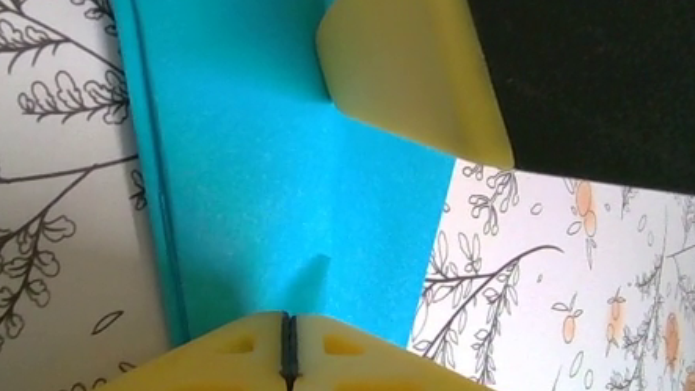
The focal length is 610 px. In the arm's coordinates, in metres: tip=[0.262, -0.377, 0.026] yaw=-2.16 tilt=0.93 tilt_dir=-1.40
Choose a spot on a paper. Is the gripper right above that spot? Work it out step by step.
Paper: at (240, 58)
Where the gripper would land: (246, 336)
Gap right in the picture ≈ -0.004 m
Gap up in the picture ≈ 0.045 m
Picture right, in the arm's axes = (cos(yaw), sin(yaw)) = (cos(-2.16), sin(-2.16)) = (-0.556, -0.831)
Picture up, in the arm's axes = (-sin(yaw), cos(yaw)) = (0.831, -0.556)
Move = gap right · picture right + gap up · picture up = -0.004 · (-0.556, -0.831) + 0.045 · (0.831, -0.556) = (0.040, -0.022) m
Goal = tip + move = (0.262, -0.377) + (0.040, -0.022) = (0.302, -0.399) m
Distance to move = √(0.040² + (-0.022)²) = 0.046 m
Lined up (within 0.02 m)? 0.046 ≥ 0.02, so no
